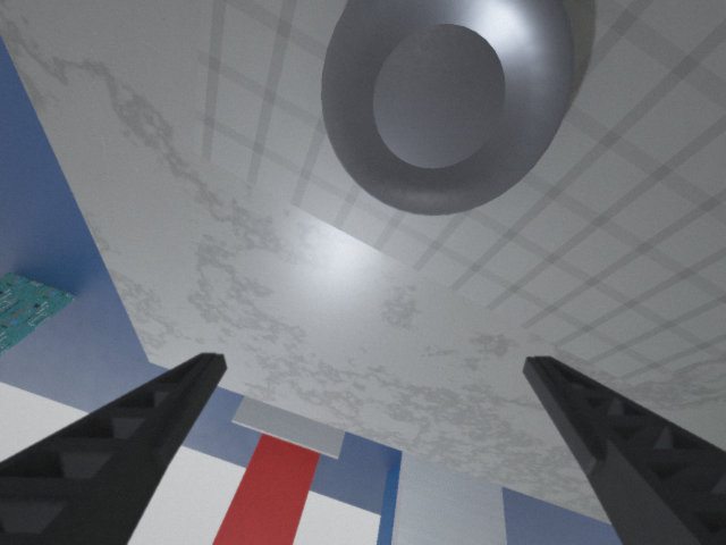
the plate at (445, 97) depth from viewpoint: 8.8 inches.
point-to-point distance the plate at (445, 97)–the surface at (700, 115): 6.5 inches.
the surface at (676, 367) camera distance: 13.5 inches.
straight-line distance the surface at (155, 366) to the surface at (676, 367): 111.9 inches.
